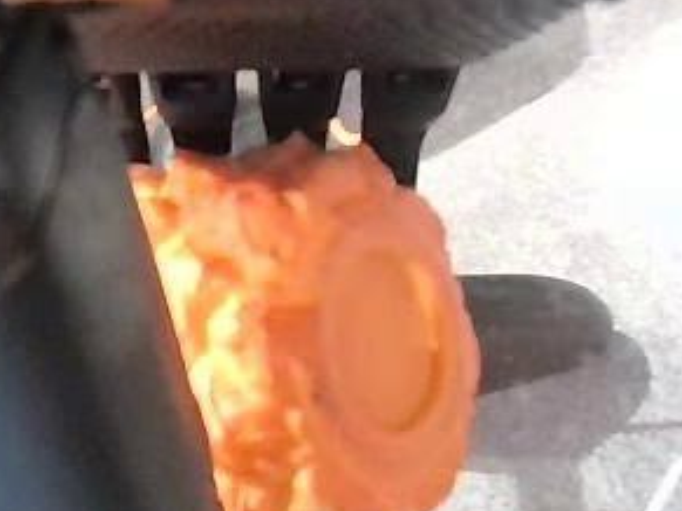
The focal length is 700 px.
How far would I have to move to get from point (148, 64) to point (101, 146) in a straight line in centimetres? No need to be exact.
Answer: A straight line from point (148, 64) to point (101, 146) would be 2cm long.
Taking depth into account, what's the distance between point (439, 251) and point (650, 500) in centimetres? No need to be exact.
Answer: The straight-line distance between point (439, 251) and point (650, 500) is 8cm.
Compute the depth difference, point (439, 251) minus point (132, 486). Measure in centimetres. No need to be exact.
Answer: Seen from the camera, point (439, 251) lies further off than point (132, 486) by about 7cm.
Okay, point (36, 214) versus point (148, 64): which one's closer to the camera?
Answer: In the depth comparison of point (36, 214) and point (148, 64), the closer one is point (36, 214).
